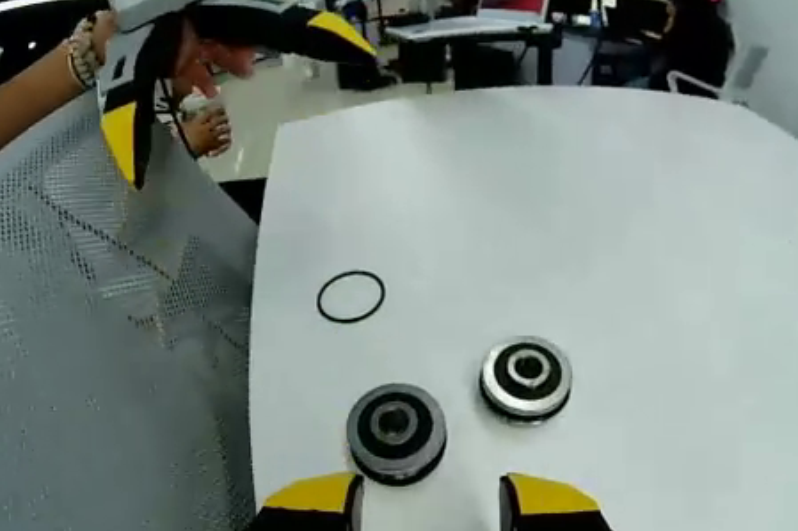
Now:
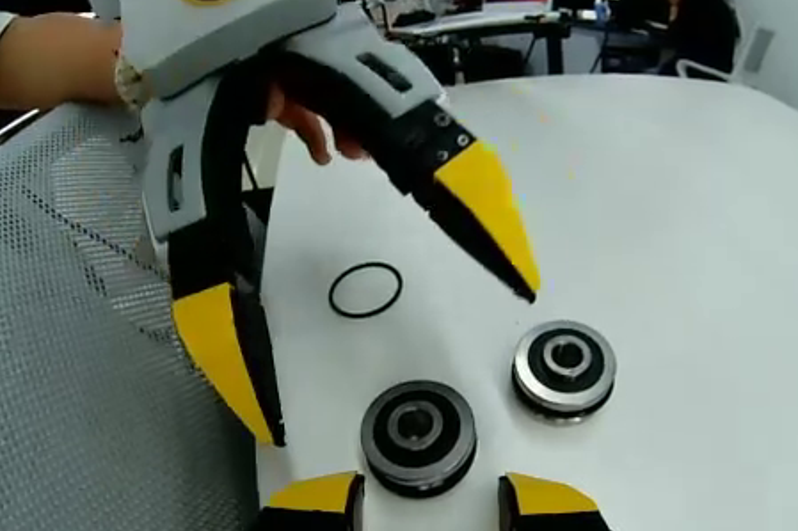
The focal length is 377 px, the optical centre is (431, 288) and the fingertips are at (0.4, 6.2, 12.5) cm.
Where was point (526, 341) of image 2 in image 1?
[494, 353]
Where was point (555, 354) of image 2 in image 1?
[517, 366]
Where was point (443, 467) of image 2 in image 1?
[418, 460]
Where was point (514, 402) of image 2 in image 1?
[481, 406]
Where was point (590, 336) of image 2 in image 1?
[550, 351]
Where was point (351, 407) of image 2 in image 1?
[338, 405]
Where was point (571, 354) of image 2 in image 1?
[531, 366]
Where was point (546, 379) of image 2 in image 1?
[509, 387]
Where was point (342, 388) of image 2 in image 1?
[329, 387]
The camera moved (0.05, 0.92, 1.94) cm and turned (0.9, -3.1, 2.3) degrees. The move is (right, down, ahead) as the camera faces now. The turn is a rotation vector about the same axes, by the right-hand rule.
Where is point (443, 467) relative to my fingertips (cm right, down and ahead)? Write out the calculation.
Match in image 1: (418, 460)
Lens distortion: small
Corrected for the turn = (418, 460) rotated by (-0.9, 3.1, -2.3) degrees = (445, 467)
Parallax in x = 445 − 443 = 2 px, too small to triangulate
Depth by eye ≈ 11.5 cm
Right of the camera ≈ 0.4 cm
Down from the camera ≈ 5.9 cm
Offset = (right, down, depth) − fingertips = (0.4, 5.9, 11.5) − (0.4, 6.2, 12.5) = (0.0, -0.3, -1.0) cm
Between the fingers? yes
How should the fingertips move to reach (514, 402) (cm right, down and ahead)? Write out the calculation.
Match in image 1: (481, 406)
Lens distortion: small
Corrected for the turn = (481, 406) rotated by (-0.9, 3.1, -2.3) degrees = (507, 411)
Parallax in y = 411 − 402 = 9 px, too small to triangulate
Depth by eye ≈ 14.8 cm
Right of the camera ≈ 3.4 cm
Down from the camera ≈ 4.7 cm
Offset = (right, down, depth) − fingertips = (3.4, 4.7, 14.8) − (0.4, 6.2, 12.5) = (3.0, -1.5, 2.3) cm
Between the fingers? no
